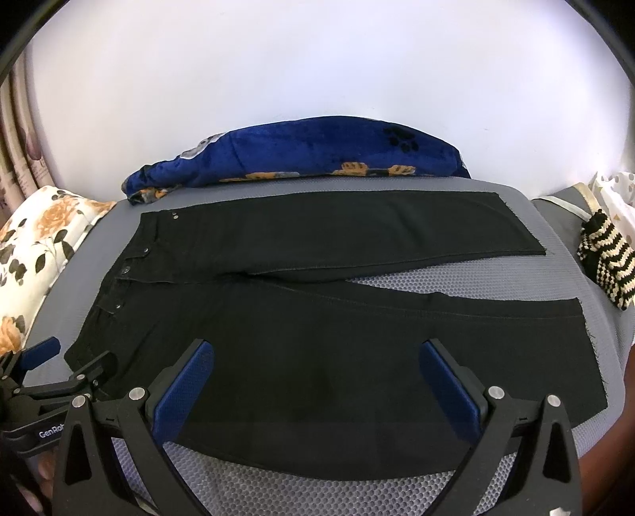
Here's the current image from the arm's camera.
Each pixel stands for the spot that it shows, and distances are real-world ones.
Euclidean point <213, 295>–point <388, 102> ... 526 mm
depth reading for point <213, 295> ... 288 mm
point <388, 102> depth (from camera) ... 439 mm
closer to viewer point <433, 80> vs point <145, 203> ... Point <433, 80>
depth reading for point <428, 176> ... 471 mm
true distance point <145, 203> to point <433, 80> ... 771 mm
depth reading for point <144, 130> ... 482 mm
